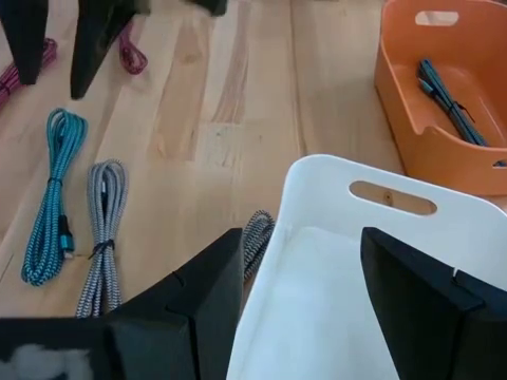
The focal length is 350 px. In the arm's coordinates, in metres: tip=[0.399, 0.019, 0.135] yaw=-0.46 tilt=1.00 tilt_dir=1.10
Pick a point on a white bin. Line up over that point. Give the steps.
White bin: pixel (308, 337)
Spot straight below the gripper: (292, 347)
Error right in the picture ≈ 0.011 m
Error up in the picture ≈ 0.007 m
Picture right, in the arm's axes = (cos(yaw), sin(yaw)) = (cos(-0.46), sin(-0.46)) = (0.896, -0.444)
Picture up, in the arm's axes = (-sin(yaw), cos(yaw)) = (0.444, 0.896)
Move = error right · picture right + error up · picture up = 0.011 · (0.896, -0.444) + 0.007 · (0.444, 0.896) = (0.013, 0.001) m
Goal = tip + move = (0.399, 0.019) + (0.013, 0.001) = (0.412, 0.020) m
Length of the move = √(0.013² + 0.001²) = 0.013 m
Lined up before the move (within 0.02 m)? 0.013 < 0.02, so yes
